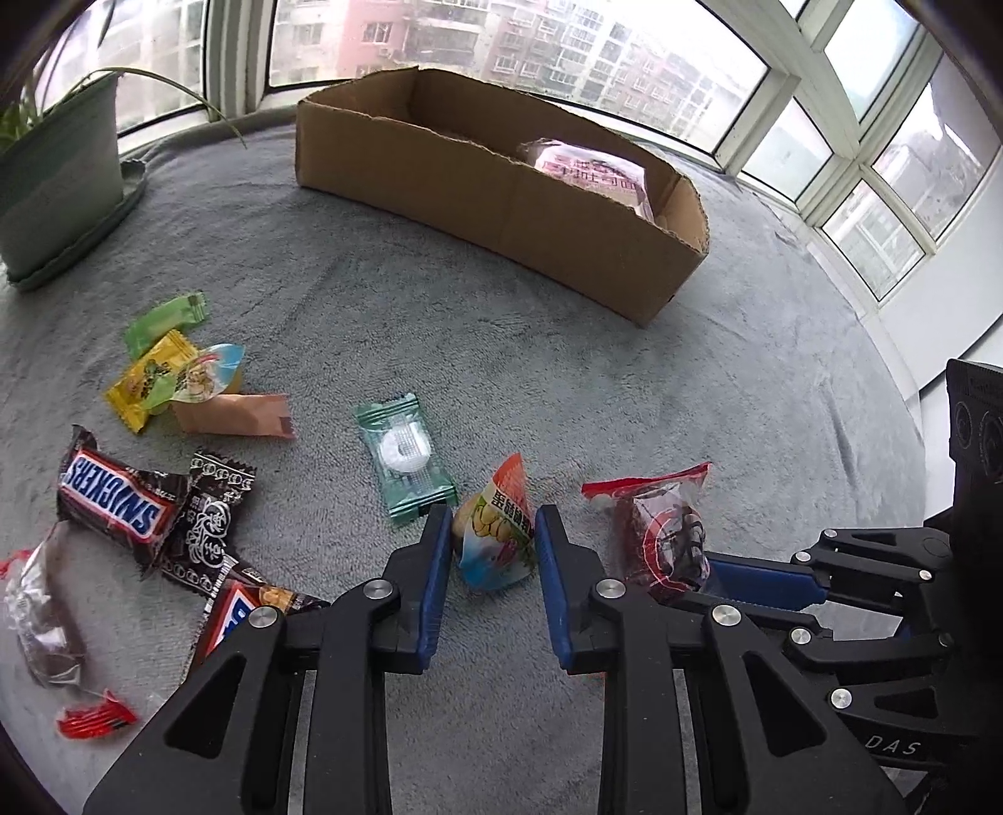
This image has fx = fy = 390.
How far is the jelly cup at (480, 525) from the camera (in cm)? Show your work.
Real size ≈ 2.4 cm
Edges: (452, 531), (532, 517)
Apparent size = sqrt((532 - 452)^2 + (531 - 517)^2) = 81 px
Depth = focal length * real size / apparent size = 390 * 2.4 / 81 = 11.6 cm
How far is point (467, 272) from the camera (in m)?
0.196
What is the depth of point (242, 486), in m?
0.110
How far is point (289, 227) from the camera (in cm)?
18.0
